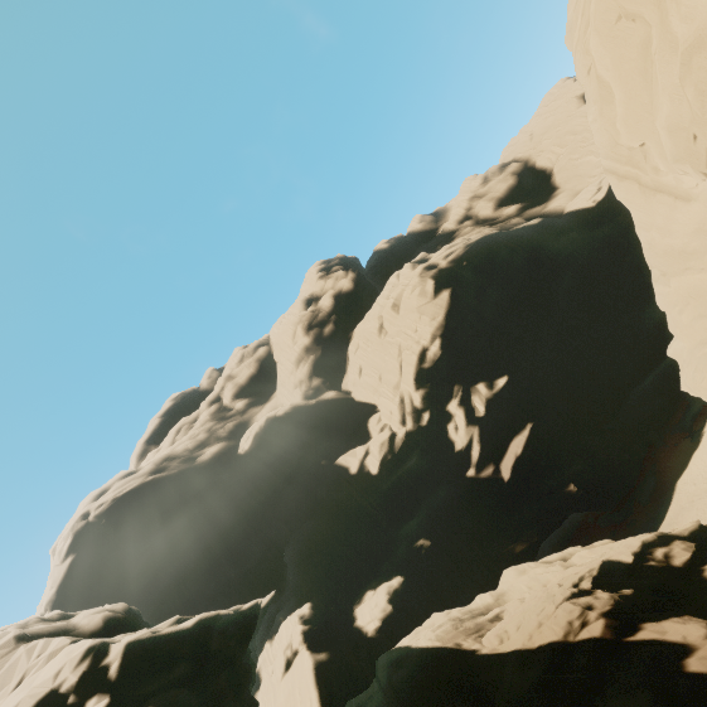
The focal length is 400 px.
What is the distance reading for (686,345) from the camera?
25878 mm

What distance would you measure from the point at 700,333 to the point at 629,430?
26058 millimetres

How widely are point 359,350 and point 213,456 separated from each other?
31.4 m

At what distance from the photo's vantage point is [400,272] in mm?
65500

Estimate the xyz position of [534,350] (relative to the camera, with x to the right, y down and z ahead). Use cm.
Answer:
(2268, -21, 5117)

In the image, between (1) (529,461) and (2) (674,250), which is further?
(1) (529,461)

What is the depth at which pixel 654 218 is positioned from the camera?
23472mm

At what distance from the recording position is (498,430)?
4965 centimetres

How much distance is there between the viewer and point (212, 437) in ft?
252

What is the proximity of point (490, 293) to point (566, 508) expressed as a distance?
95.7 ft

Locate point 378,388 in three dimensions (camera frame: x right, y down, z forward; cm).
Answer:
(369, 536, 5998)

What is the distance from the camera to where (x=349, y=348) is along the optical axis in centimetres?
6843

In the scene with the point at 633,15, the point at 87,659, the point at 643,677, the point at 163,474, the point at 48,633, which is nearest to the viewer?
the point at 643,677

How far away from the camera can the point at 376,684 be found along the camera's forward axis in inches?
802

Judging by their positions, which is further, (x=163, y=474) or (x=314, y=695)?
(x=163, y=474)

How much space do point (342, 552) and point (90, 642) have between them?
117ft

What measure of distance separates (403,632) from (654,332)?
42495mm

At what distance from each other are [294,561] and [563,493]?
32.6m

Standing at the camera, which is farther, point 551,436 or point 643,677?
point 551,436

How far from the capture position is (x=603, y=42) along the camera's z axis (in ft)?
64.3

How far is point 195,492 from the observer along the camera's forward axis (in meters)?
64.1

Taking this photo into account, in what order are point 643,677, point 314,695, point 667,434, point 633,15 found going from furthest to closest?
point 667,434
point 314,695
point 633,15
point 643,677

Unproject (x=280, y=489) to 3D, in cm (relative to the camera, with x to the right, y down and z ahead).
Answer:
(-1128, 2100, 6079)
